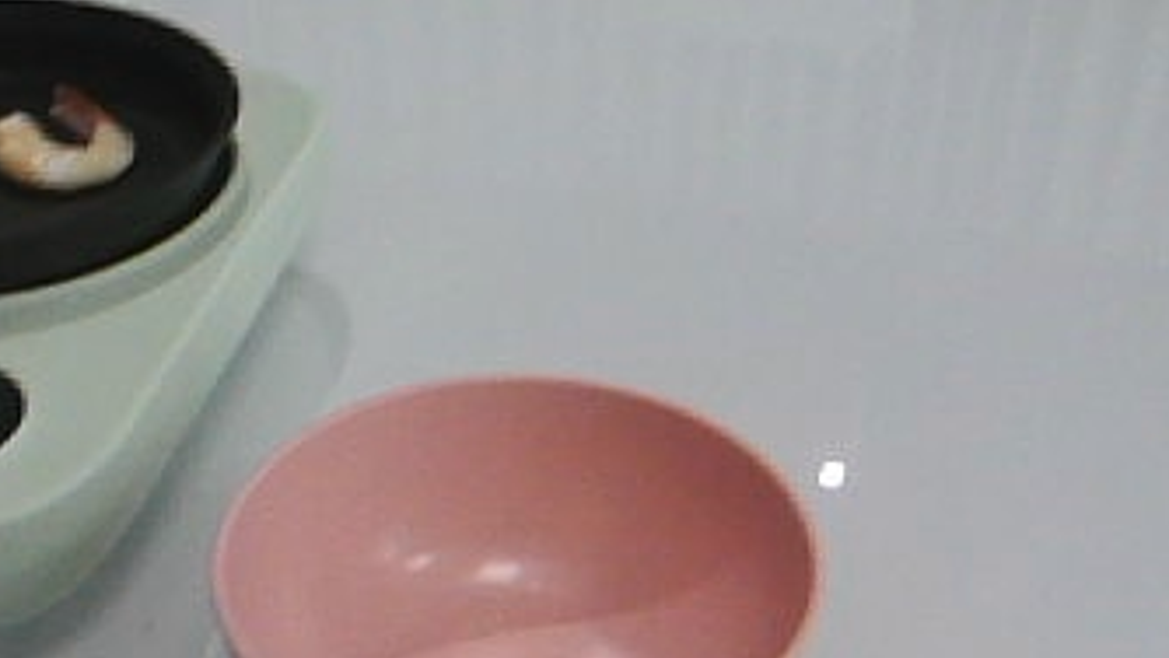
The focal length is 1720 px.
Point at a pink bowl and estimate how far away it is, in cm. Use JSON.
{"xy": [568, 533], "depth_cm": 45.0}
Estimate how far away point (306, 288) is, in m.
0.580
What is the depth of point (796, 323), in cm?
57.5
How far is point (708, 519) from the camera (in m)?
0.433
